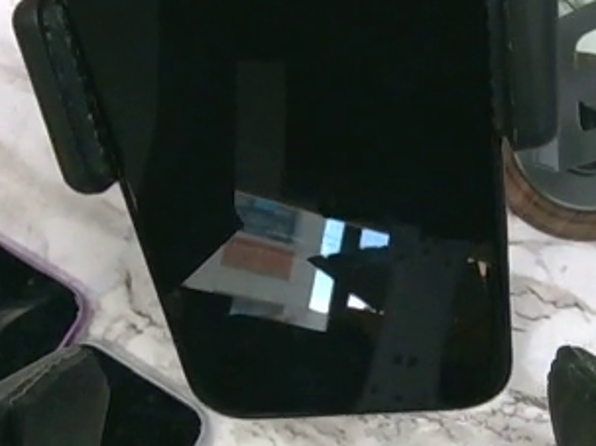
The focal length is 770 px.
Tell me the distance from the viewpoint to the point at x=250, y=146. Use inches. 5.3 inches
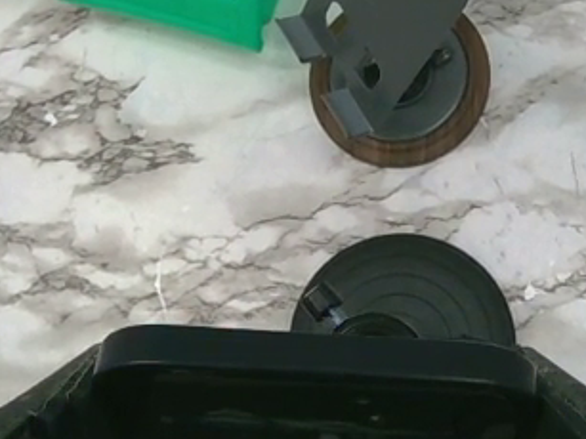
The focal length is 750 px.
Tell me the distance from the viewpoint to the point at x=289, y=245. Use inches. 15.6 inches
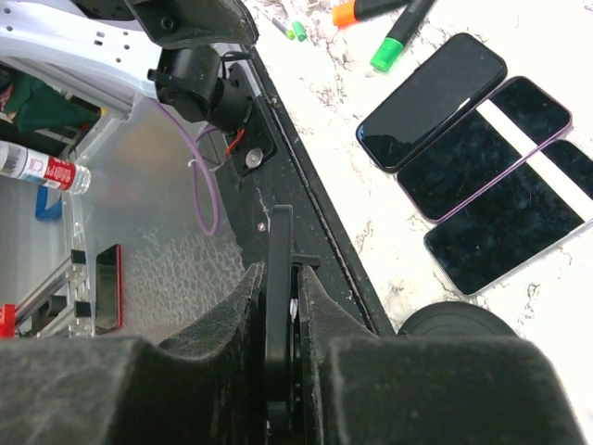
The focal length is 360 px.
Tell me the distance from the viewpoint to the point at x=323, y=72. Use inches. 18.8 inches
